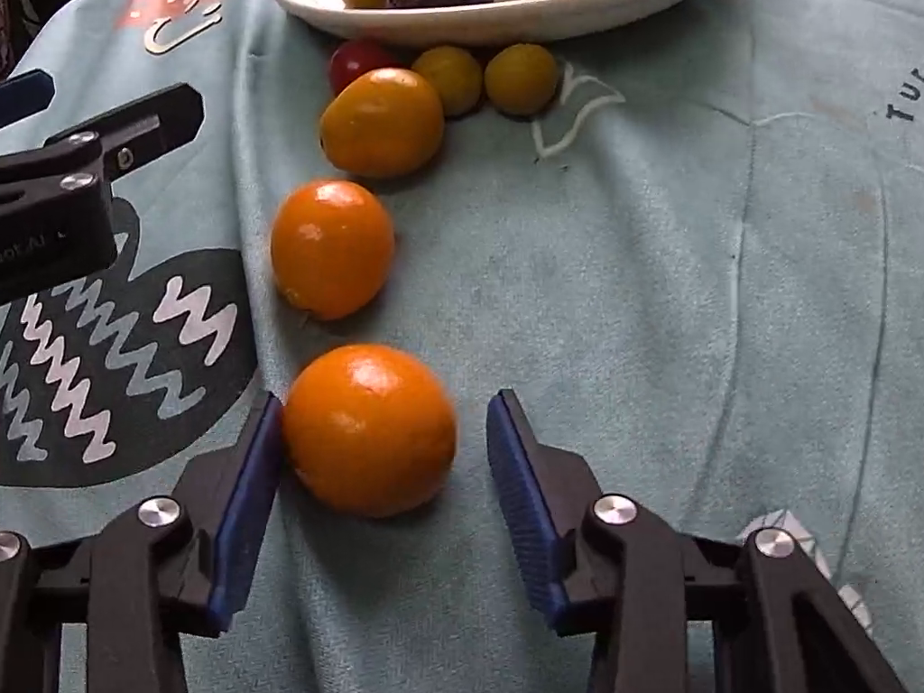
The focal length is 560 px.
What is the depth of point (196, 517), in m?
0.08
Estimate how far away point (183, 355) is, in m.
0.17
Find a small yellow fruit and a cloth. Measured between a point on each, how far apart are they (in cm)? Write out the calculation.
Small yellow fruit: pixel (453, 69), depth ≈ 19.0 cm
Cloth: pixel (799, 249), depth ≈ 12.2 cm
Offset across the image ≈ 11.1 cm
Depth offset = 19.0 - 12.2 = 6.8 cm
Distance = sqrt(offset across the image^2 + depth offset^2) = sqrt(11.1^2 + 6.8^2) = 13.0 cm
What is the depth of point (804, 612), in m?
0.05
